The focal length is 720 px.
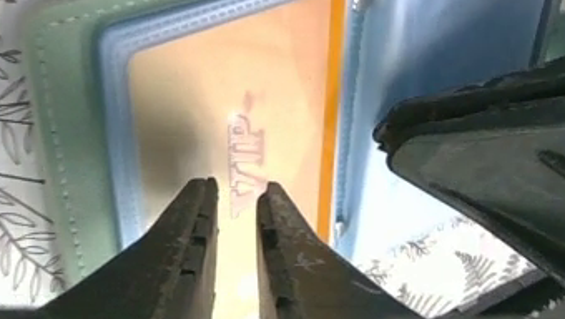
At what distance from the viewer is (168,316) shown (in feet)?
0.26

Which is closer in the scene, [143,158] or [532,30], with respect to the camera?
[143,158]

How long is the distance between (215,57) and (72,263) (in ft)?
0.18

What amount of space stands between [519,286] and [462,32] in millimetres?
179

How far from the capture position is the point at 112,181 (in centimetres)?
14.7

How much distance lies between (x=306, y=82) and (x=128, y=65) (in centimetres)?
4.8

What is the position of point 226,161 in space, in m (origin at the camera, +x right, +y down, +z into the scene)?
(-0.013, 0.000, 0.165)

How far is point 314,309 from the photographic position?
0.268 feet

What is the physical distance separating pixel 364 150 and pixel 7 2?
10.8 cm

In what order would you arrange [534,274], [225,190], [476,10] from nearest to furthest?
[225,190], [476,10], [534,274]

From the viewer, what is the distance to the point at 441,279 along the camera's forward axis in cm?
27.9

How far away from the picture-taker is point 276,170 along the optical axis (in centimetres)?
17.7

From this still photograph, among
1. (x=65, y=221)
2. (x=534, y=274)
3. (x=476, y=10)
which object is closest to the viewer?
(x=65, y=221)

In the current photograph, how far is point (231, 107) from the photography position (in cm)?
15.8

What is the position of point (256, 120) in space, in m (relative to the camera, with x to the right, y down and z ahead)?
(-0.006, -0.009, 0.164)

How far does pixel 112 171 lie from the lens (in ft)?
0.48

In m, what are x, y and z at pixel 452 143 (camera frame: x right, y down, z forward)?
(0.038, -0.004, 0.164)

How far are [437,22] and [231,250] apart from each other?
7.9cm

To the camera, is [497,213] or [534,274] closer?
[497,213]

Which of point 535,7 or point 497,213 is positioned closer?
point 497,213

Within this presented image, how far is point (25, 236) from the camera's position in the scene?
5.71 inches

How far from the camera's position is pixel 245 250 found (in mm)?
189
